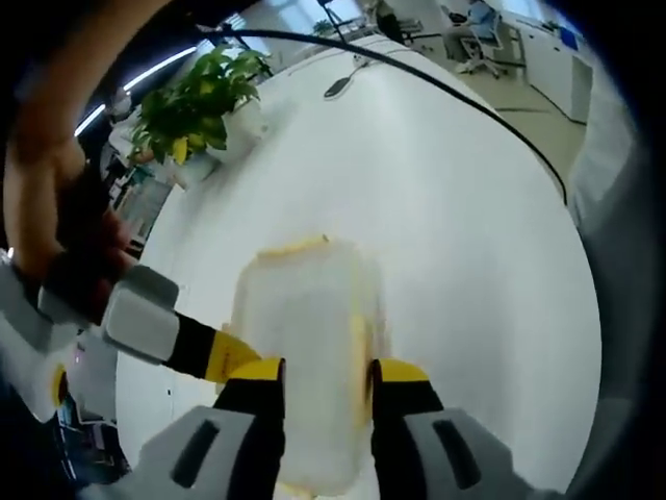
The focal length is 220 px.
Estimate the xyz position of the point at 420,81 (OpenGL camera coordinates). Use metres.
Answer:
(0.193, 0.371, -0.319)

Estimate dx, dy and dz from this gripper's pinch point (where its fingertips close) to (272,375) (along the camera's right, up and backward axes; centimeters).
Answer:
(-2.4, -0.4, 3.6)

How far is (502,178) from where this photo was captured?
17.2 centimetres

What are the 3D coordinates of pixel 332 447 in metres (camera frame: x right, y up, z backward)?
(0.003, -0.157, -0.131)

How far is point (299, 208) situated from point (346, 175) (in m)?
0.077

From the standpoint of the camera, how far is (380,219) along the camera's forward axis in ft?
0.732

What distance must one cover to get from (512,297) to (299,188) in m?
0.298

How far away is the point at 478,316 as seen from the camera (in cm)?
14.1

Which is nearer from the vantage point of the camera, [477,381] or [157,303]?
[157,303]

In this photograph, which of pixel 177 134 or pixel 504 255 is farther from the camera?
pixel 177 134

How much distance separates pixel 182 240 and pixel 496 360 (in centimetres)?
61.8

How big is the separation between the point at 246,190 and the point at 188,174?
13.05 inches

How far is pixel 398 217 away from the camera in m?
0.214

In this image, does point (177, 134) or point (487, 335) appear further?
point (177, 134)

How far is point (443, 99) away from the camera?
265 millimetres

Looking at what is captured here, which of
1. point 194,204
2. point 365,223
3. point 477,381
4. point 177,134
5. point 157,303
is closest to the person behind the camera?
point 157,303

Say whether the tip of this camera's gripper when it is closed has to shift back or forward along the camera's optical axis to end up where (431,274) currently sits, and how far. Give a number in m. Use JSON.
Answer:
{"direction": "forward", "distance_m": 0.051}

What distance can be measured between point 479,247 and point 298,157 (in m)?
0.318

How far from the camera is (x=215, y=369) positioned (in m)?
0.080

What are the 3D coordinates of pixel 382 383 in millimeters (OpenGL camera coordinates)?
(23, -55, -83)

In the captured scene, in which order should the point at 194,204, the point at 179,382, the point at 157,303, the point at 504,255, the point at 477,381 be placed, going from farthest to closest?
the point at 194,204 > the point at 179,382 > the point at 504,255 > the point at 477,381 > the point at 157,303

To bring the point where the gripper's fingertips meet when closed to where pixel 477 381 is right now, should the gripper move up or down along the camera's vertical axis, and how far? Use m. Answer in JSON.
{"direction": "down", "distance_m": 0.044}

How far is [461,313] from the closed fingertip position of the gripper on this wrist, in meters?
0.111

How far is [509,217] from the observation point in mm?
155

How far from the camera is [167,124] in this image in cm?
30.1

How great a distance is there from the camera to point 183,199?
62.5 centimetres

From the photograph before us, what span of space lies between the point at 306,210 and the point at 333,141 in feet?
0.485
